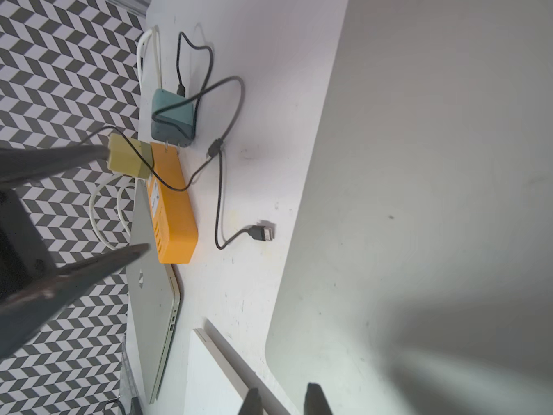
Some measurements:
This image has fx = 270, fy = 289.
Q: How far apart sideways are the gripper tips and the laptop, and in what direction (cm)?
A: left: 15.4 cm
Q: Estimate the distance between the fingertips and the teal charger. Report lengths in cm.
A: around 27.4 cm
Q: Report the distance the laptop lies ahead of the fingertips along the gripper's heading. Report lengths in cm.
A: around 24.6 cm
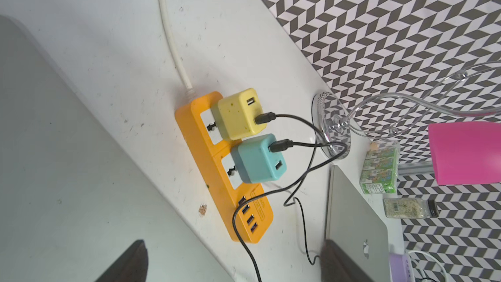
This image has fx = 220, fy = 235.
Q: How far apart sideways are the gripper tips and the teal charger near (261,165), and in what direction (cm)?
A: right: 4.3 cm
Q: Estimate the distance between the fingertips and the orange power strip. Report lengths in cm.
A: around 14.2 cm
Q: Report the distance the teal charger near (261,165) lies ahead of the fingertips along the gripper's heading. Report lengths in cm.
A: around 11.7 cm
